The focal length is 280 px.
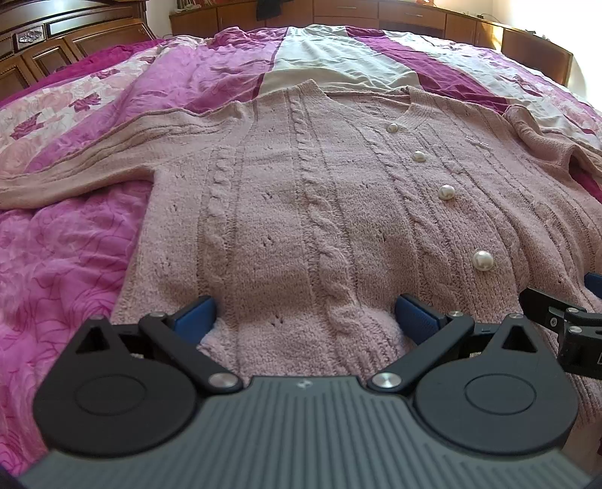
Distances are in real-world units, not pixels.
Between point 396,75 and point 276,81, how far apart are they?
0.24 m

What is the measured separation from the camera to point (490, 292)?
13.6 centimetres

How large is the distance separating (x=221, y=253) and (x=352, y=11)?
7.880 ft

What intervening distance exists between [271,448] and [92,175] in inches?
13.02

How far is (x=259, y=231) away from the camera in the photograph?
6.84 inches

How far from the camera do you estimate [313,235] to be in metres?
0.17

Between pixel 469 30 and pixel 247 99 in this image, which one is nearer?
pixel 247 99

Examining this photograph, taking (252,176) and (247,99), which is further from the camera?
(247,99)

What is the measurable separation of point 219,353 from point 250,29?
2.38 meters

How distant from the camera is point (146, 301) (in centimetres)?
13.3

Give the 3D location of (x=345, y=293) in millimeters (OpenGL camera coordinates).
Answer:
(21, -31, -139)

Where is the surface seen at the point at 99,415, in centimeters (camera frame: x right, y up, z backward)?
(-4.4, -4.0, -3.8)

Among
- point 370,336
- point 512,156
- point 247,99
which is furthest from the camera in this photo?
point 247,99

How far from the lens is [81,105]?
441mm

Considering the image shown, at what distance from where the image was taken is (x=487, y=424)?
0.125 feet

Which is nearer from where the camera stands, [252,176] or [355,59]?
[252,176]

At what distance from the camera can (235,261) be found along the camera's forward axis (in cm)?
15.5

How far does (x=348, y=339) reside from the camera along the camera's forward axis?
0.396 feet

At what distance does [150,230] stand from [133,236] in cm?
1.6

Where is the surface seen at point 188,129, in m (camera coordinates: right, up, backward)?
(-0.143, 0.126, -0.307)

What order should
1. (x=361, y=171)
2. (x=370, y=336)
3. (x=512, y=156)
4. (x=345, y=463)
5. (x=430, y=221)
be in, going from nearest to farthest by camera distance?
(x=345, y=463) < (x=370, y=336) < (x=430, y=221) < (x=361, y=171) < (x=512, y=156)

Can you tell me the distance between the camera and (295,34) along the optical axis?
1.01m

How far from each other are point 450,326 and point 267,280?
0.09 m
